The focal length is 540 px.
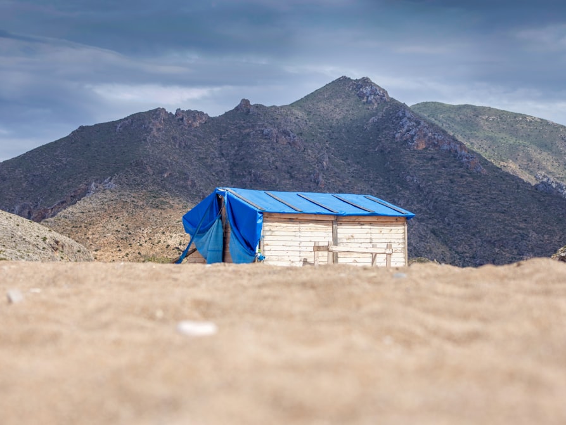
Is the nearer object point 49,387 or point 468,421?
point 468,421

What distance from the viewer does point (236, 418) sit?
300 centimetres

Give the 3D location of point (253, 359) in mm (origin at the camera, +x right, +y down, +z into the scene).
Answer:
(-202, 1018, 3772)

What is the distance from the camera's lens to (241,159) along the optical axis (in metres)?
56.4

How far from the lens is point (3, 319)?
4961mm

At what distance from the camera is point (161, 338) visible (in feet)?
14.2

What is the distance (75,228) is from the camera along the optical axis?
37541 millimetres

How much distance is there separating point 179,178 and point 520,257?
2907 cm

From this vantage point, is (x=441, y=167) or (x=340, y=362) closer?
(x=340, y=362)

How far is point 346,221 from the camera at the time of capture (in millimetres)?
16770

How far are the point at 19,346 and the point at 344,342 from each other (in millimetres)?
2545

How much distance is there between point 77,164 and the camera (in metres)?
50.6

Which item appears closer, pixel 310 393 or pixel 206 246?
pixel 310 393

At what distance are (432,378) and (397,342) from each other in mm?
737

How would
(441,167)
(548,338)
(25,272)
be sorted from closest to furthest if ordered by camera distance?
(548,338)
(25,272)
(441,167)

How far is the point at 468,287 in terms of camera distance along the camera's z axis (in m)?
5.98

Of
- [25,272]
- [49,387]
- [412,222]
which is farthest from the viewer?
[412,222]

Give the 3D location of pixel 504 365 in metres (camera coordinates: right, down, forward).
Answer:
(1.53, 1.06, 3.71)

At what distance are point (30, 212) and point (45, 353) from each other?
4643 centimetres

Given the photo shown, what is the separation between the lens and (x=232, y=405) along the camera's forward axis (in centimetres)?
314

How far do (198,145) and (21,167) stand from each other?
17327mm

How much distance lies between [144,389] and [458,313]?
2918 millimetres

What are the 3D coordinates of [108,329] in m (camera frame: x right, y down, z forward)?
(-1.50, 1.00, 4.68)
